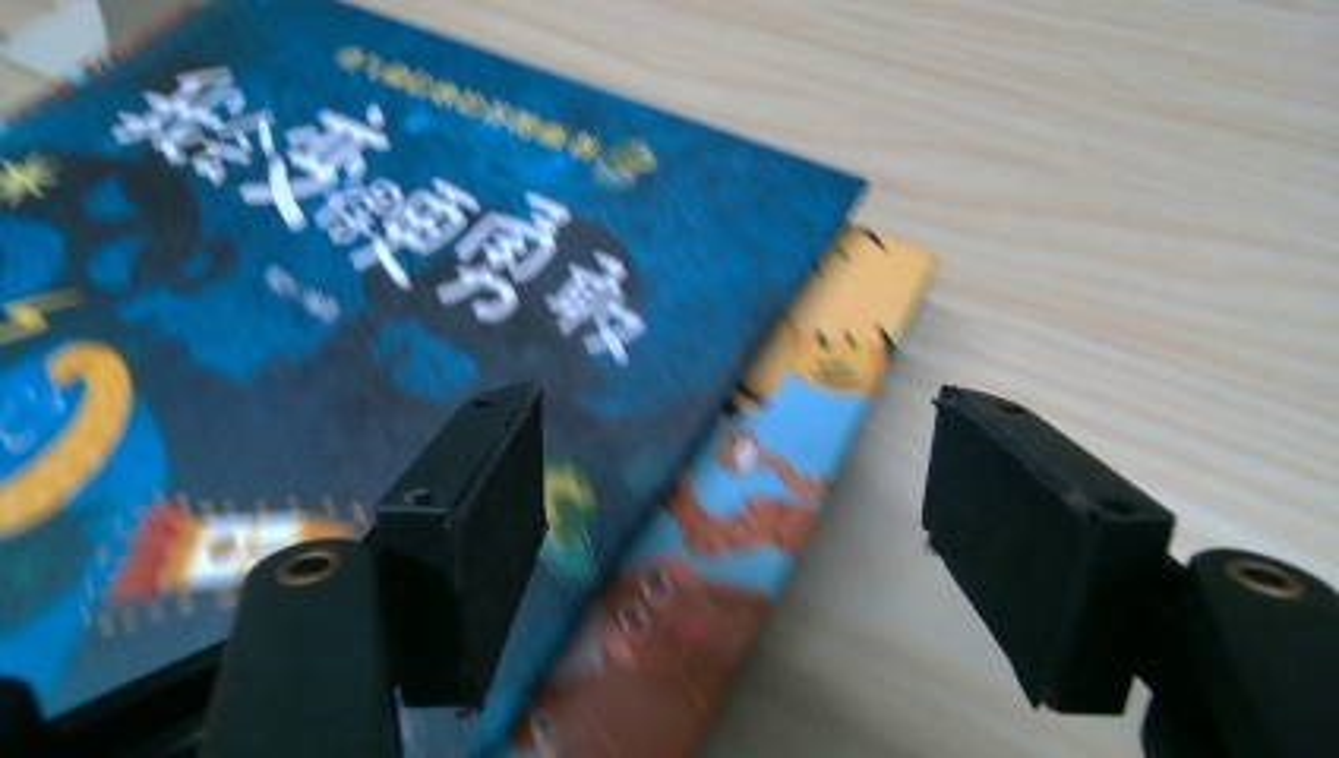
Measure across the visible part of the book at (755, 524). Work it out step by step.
Actual size ≈ 2.5 cm
Edge pixels: (682, 477), (796, 551)
Size in the image = √((796 - 682)² + (551 - 477)²) = 136 px
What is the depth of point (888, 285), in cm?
15.1
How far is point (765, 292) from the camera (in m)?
0.150
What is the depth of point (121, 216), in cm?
15.9
